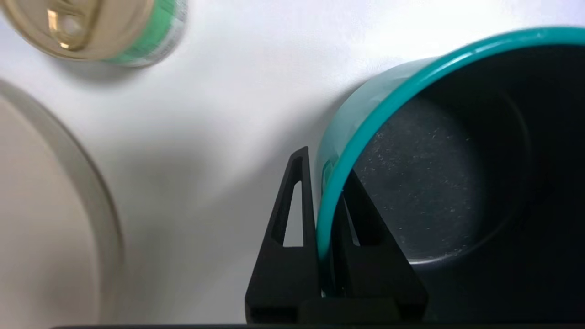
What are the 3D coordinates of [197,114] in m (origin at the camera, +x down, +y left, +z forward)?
(-0.026, 0.049, 0.157)

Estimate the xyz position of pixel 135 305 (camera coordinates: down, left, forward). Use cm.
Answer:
(8.9, 9.6, 18.2)

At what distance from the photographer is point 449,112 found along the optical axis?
5.44 inches

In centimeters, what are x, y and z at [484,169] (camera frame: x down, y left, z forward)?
(0.4, -9.6, 14.3)

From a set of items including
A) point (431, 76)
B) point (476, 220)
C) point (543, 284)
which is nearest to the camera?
point (431, 76)

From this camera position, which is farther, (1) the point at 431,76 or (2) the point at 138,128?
(2) the point at 138,128

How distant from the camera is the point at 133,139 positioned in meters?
0.162

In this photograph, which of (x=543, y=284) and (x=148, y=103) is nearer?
(x=543, y=284)

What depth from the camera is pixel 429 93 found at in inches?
5.28

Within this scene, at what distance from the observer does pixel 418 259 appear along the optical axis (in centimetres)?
15.5

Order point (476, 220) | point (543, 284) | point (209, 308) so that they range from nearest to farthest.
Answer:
point (543, 284) → point (476, 220) → point (209, 308)

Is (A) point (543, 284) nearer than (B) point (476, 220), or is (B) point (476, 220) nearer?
(A) point (543, 284)

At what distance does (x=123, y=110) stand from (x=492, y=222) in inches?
7.90

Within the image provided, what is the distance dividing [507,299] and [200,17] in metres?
0.193

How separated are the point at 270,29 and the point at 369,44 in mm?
50

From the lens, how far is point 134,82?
15.7cm

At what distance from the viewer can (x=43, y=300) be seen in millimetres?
183

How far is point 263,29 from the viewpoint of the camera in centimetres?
14.7

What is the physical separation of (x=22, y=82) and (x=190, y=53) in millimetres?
93

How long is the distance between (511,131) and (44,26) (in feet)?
0.674

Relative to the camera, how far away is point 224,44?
0.150m

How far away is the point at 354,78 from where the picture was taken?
0.489 ft
